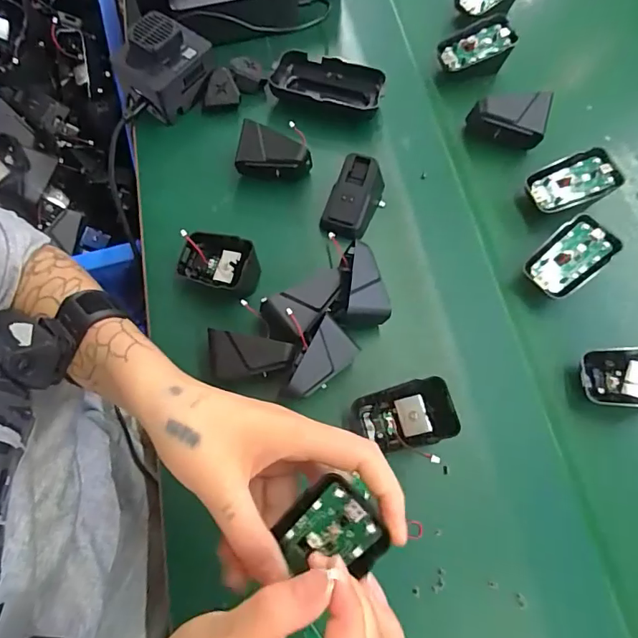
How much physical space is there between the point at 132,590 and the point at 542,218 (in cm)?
47.2

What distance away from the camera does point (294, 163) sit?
415 millimetres

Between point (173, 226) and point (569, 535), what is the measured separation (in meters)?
0.413

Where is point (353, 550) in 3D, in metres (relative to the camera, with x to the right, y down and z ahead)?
(0.015, 0.111, 0.225)

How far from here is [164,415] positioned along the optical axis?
0.793 feet

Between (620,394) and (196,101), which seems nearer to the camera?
(620,394)

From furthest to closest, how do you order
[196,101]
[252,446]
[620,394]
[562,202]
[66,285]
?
[196,101], [562,202], [620,394], [66,285], [252,446]

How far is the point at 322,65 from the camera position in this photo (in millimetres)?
475

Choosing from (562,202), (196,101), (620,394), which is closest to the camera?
(620,394)

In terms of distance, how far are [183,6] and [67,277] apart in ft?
1.050

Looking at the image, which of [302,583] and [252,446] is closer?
[302,583]

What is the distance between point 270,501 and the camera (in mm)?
267

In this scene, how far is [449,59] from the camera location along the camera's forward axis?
19.40 inches

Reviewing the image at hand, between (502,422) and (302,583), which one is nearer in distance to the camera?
(302,583)

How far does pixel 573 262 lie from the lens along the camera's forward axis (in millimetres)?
405

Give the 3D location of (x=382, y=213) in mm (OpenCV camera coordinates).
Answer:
(57, -97, 443)

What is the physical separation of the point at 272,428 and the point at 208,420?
3.4 cm

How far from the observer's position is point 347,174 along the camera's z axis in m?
0.415

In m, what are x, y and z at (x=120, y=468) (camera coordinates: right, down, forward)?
(-0.175, 0.132, 0.394)

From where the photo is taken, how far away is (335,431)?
245 millimetres

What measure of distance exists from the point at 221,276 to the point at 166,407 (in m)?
0.172

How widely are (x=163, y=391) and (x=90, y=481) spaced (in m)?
0.166

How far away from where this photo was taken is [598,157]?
0.436 meters
